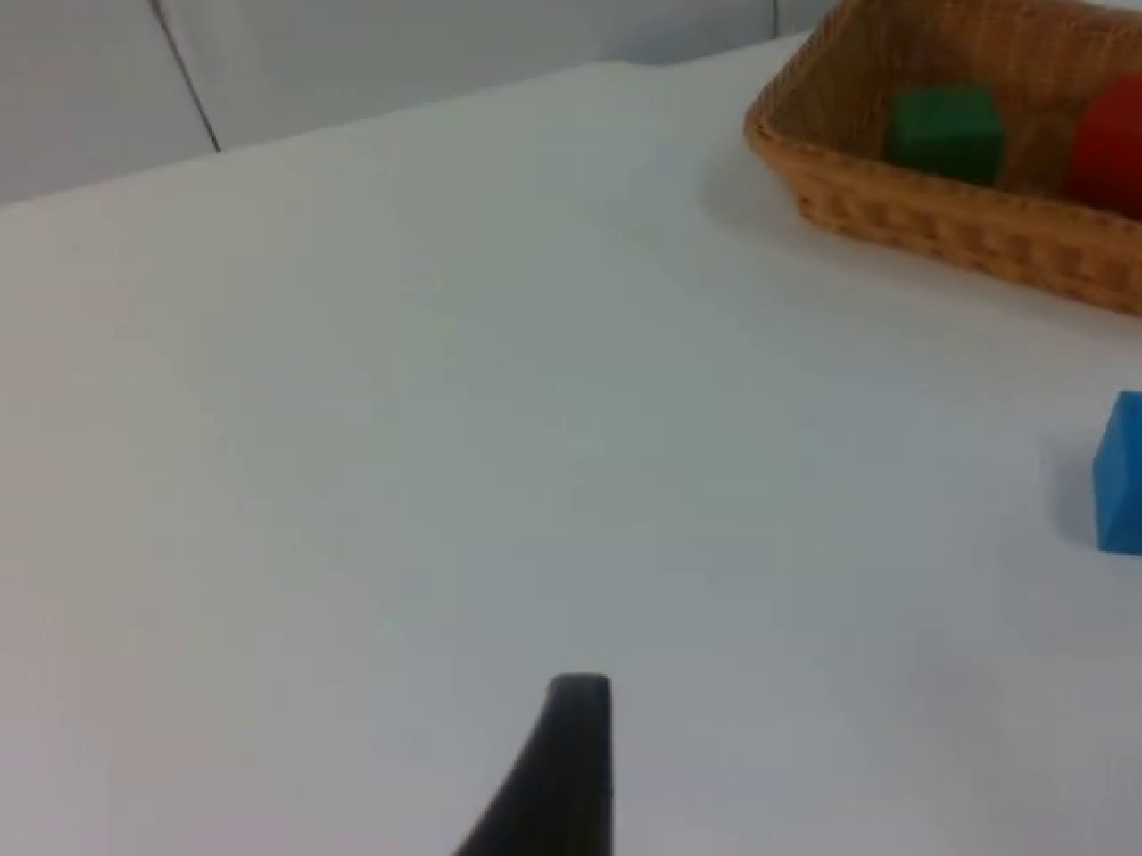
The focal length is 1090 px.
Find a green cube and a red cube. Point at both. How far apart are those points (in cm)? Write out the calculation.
Green cube: at (946, 129), depth ≈ 56.5 cm
Red cube: at (1103, 177), depth ≈ 57.3 cm
Gap in the image plane ≈ 8.7 cm
Depth gap = 57.3 − 56.5 = 0.8 cm
Distance = √(gap in the image plane² + depth gap²) = √(8.7² + 0.8²) = 8.7 cm
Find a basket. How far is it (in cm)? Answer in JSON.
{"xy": [1044, 54], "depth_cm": 63.8}
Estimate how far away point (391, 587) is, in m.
0.494
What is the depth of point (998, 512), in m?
0.485
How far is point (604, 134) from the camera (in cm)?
70.6
